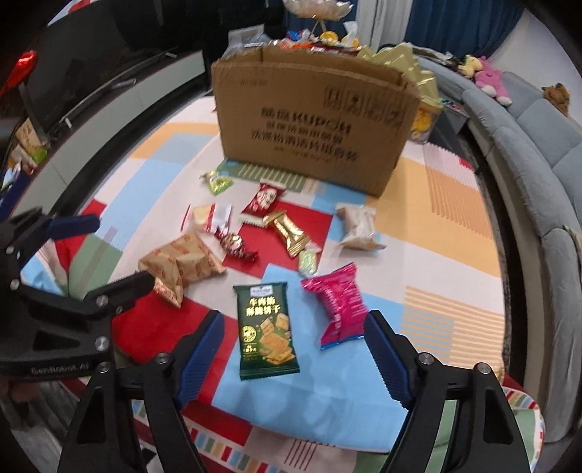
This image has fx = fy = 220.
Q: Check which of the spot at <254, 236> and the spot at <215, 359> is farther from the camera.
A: the spot at <254, 236>
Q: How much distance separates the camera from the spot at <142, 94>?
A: approx. 84 centimeters
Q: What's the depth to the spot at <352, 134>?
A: approx. 21 centimeters
